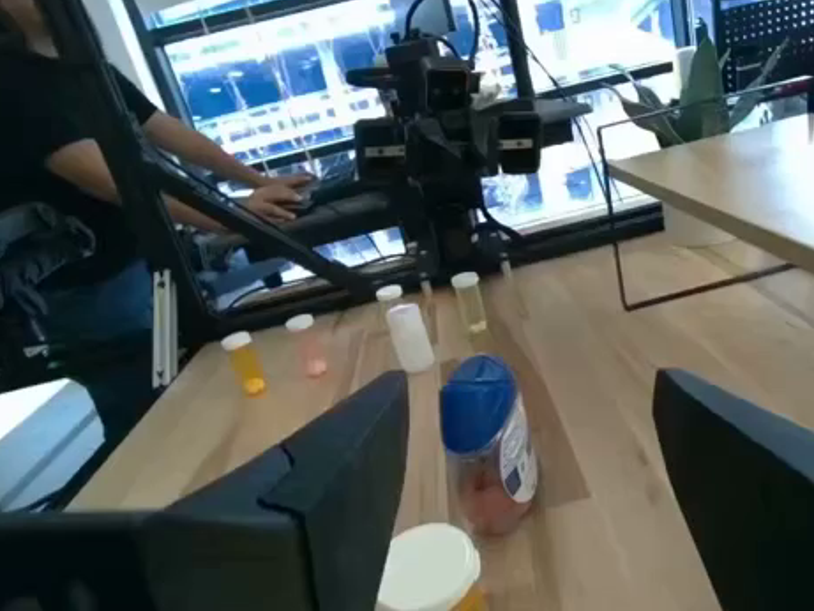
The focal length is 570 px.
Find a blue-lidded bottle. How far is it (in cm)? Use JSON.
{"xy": [493, 461], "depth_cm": 31.1}
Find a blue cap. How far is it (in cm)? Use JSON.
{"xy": [481, 389], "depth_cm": 31.2}
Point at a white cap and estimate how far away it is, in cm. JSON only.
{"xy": [433, 567], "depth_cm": 23.5}
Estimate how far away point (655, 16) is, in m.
3.674
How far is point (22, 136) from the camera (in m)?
0.799
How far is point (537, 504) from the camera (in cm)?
35.5
